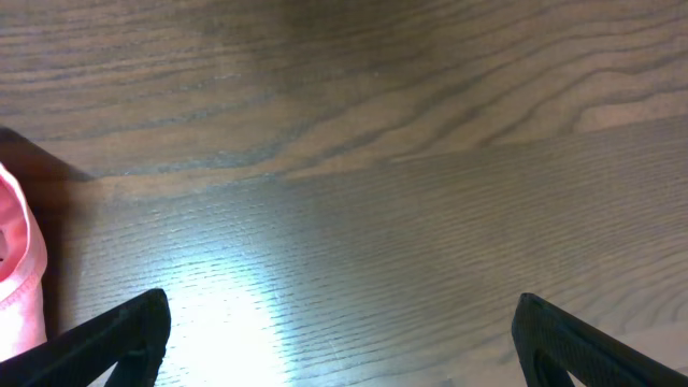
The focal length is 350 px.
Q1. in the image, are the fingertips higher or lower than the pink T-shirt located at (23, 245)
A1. The fingertips are lower in the image.

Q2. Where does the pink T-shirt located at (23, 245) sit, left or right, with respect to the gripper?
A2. Pretty sure it's left.

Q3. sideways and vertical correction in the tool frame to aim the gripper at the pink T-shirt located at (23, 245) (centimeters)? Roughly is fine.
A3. Go 19 cm left and 4 cm down.

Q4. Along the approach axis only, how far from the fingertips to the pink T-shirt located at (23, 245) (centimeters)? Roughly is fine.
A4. Looks like 10 cm.

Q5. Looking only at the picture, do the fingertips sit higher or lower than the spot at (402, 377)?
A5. In the picture, the fingertips appear higher than the spot at (402, 377).

